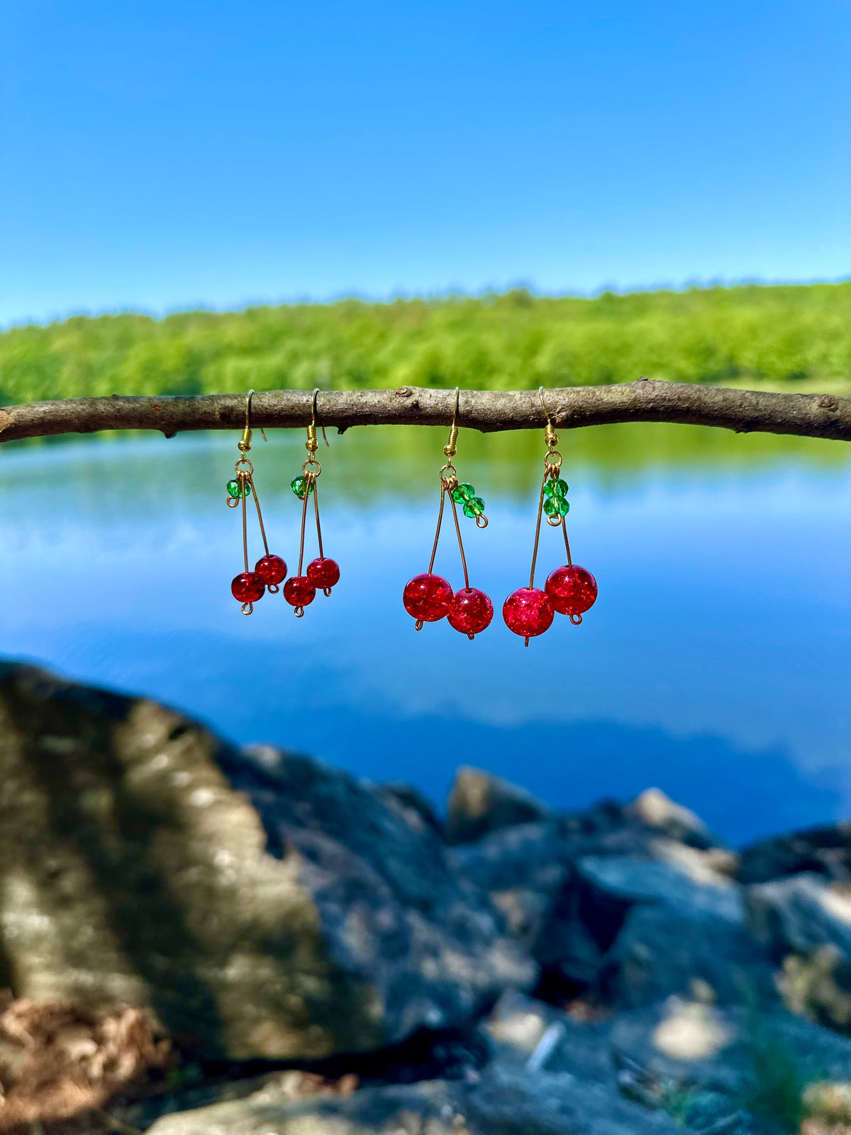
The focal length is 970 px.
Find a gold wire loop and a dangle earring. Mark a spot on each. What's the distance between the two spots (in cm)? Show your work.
Gold wire loop: pixel (453, 429), depth: about 22.1 cm
Dangle earring: pixel (562, 579), depth: about 22.3 cm
Offset in the image plane: about 4.2 cm
Depth offset = 22.3 - 22.1 = 0.2 cm
Straight-line distance = sqrt(offset in the image plane^2 + depth offset^2) = sqrt(4.2^2 + 0.2^2) = 4.2 cm
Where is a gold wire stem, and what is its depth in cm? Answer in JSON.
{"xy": [538, 536], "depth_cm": 22.7}
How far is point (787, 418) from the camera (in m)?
0.21
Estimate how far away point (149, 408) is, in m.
0.22
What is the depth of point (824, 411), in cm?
20.5
